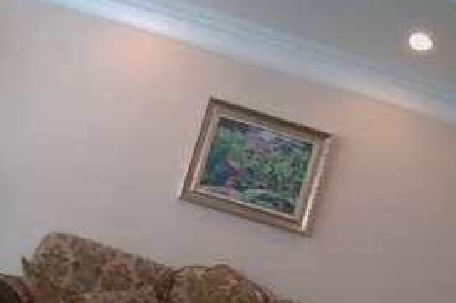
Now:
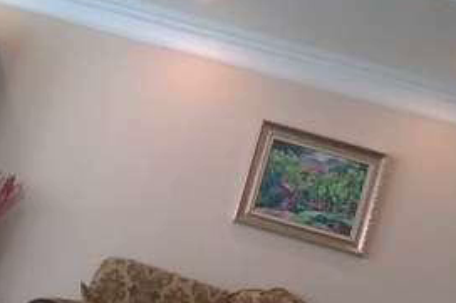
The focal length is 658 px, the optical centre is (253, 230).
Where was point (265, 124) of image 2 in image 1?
[211, 101]
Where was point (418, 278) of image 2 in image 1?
[359, 257]
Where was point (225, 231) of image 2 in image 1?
[169, 208]
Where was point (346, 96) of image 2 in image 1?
[292, 75]
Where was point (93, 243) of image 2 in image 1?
[34, 218]
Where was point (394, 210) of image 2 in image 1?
[338, 189]
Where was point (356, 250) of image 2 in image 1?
[299, 228]
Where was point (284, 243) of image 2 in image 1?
[228, 221]
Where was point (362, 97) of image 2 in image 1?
[309, 77]
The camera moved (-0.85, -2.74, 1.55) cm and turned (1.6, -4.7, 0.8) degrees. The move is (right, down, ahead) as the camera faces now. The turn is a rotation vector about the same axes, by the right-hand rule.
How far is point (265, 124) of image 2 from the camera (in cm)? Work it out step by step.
Same point in image 1: (211, 101)
Lens distortion: small
Without the rotation = (211, 101) rotated by (-1.6, 4.7, -0.8) degrees = (263, 120)
Disparity in y = 120 - 124 = -4 px, too small to triangulate
Depth by eye ≈ 395.3 cm
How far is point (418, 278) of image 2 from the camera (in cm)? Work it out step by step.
Same point in image 1: (359, 257)
Lens distortion: small
Without the rotation = (359, 257) rotated by (-1.6, 4.7, -0.8) degrees = (416, 274)
Disparity in y = 274 - 278 = -4 px, too small to triangulate
Depth by eye ≈ 385.2 cm
